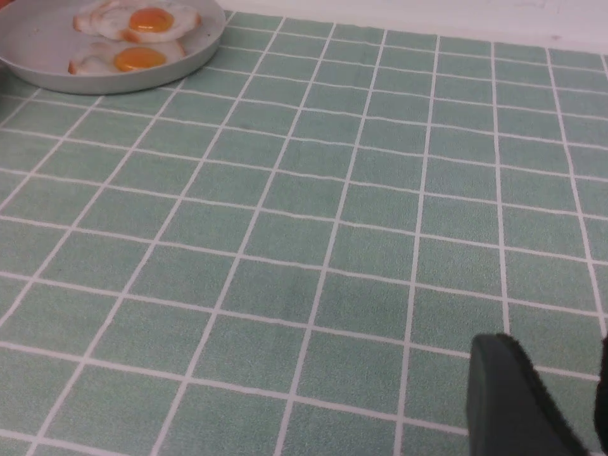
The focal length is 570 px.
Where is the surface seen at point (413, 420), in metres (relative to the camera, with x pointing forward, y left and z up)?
(0.246, -0.047, -0.083)

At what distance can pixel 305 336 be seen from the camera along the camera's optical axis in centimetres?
27.9

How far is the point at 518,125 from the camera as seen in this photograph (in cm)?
42.4

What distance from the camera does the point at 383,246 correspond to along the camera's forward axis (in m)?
0.326

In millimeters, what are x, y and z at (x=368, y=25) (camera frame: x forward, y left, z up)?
(548, -61, 193)

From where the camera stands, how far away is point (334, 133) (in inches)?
16.21

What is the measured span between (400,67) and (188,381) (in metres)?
0.334

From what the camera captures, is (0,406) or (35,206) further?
(35,206)

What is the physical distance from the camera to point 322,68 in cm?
48.5

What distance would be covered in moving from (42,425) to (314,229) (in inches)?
6.64

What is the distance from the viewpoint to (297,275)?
0.310 metres

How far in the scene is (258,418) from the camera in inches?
9.71

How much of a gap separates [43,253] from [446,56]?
1.197 ft

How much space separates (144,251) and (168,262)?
0.017 metres

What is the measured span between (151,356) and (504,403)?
0.212 meters

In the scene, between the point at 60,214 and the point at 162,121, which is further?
the point at 162,121

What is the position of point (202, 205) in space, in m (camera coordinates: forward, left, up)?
(0.352, 0.061, 0.014)

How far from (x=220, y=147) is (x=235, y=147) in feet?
0.034

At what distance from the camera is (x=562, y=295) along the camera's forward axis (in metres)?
0.300

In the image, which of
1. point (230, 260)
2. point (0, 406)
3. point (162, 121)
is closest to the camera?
point (0, 406)

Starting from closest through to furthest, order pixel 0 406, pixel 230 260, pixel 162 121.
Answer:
pixel 0 406 < pixel 230 260 < pixel 162 121

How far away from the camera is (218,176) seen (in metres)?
0.373

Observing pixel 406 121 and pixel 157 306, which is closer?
pixel 157 306
